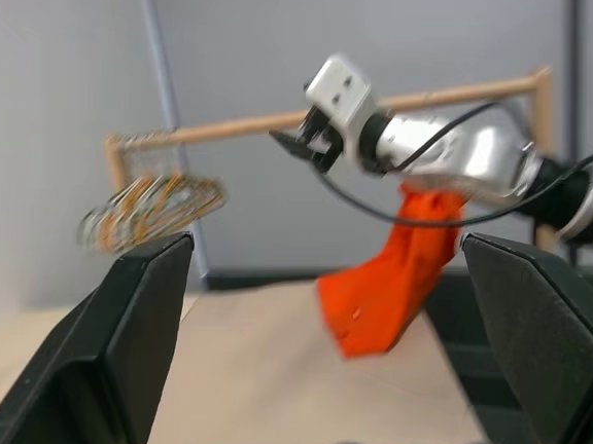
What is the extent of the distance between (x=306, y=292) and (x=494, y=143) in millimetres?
455

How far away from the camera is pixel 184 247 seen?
0.315 ft

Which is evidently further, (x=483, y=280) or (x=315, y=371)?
(x=315, y=371)

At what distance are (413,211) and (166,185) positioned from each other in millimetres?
481

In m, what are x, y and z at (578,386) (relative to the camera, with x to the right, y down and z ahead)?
(0.045, 0.027, 0.065)

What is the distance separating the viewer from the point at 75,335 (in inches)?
2.50

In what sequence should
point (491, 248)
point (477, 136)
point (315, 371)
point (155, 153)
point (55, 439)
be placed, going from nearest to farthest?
point (55, 439)
point (491, 248)
point (477, 136)
point (315, 371)
point (155, 153)

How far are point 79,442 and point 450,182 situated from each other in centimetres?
35.8

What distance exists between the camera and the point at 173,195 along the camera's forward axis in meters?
0.811

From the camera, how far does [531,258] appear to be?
0.078 m

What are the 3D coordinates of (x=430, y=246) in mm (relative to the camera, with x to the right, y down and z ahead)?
(184, 33, 559)

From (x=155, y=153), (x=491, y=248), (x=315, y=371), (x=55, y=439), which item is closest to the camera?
(x=55, y=439)

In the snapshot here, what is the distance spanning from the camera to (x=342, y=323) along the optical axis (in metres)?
0.589

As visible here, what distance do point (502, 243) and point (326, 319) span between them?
1.789 feet

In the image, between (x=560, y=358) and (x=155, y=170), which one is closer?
(x=560, y=358)

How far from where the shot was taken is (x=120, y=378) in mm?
64

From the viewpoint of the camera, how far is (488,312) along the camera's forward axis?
95 mm

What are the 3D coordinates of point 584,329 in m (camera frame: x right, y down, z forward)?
(0.045, 0.017, 0.064)

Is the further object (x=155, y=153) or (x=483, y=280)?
(x=155, y=153)

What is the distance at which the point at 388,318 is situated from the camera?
1.825 feet

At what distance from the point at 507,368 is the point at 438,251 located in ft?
1.620

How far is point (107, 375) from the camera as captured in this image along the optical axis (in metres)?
0.062

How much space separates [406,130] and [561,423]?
33.1 centimetres
